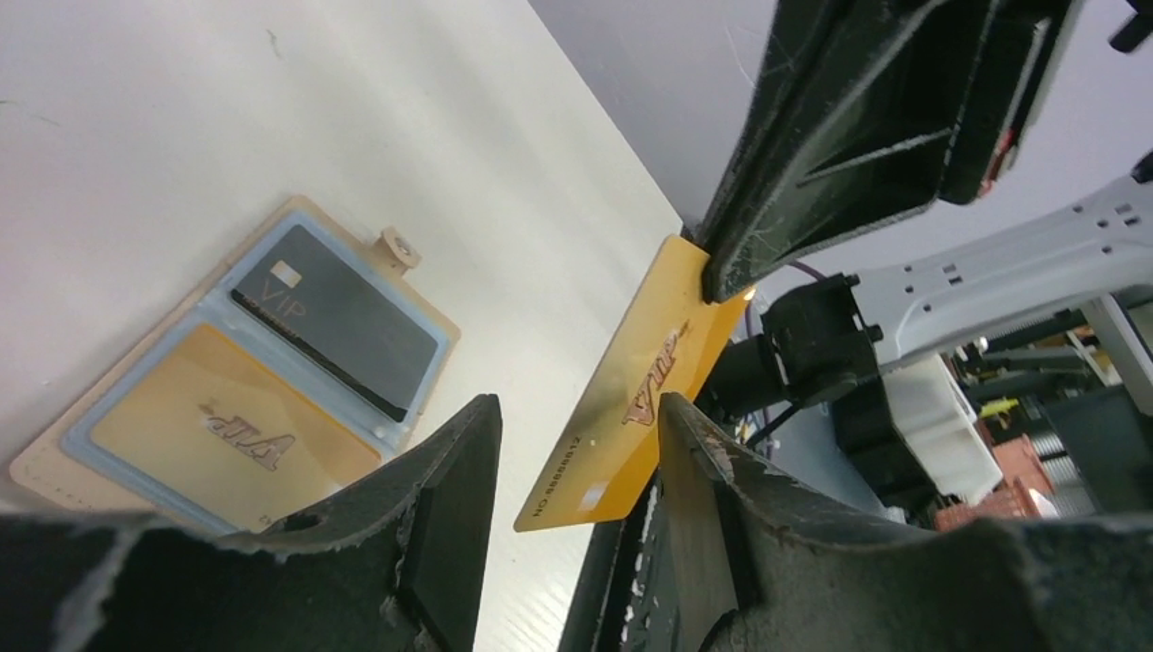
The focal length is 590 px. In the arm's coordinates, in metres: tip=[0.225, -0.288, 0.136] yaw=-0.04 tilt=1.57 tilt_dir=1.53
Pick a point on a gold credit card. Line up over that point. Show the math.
Gold credit card: pixel (632, 394)
Going straight down, the gripper lands at: (578, 400)
Gap right in the picture ~ 0.012 m
Gap up in the picture ~ 0.004 m
Picture right, in the arm's axes = (cos(yaw), sin(yaw)) = (cos(-0.04), sin(-0.04)) = (0.999, -0.040)
Picture up, in the arm's axes = (-sin(yaw), cos(yaw)) = (0.040, 0.999)
Move = gap right * picture right + gap up * picture up = 0.012 * (0.999, -0.040) + 0.004 * (0.040, 0.999) = (0.012, 0.004) m
Goal = tip + move = (0.225, -0.288) + (0.012, 0.004) = (0.237, -0.284) m
Length of the move = sqrt(0.012**2 + 0.004**2) = 0.013 m
Lined up already (within 0.02 m)? 0.013 < 0.02, so yes
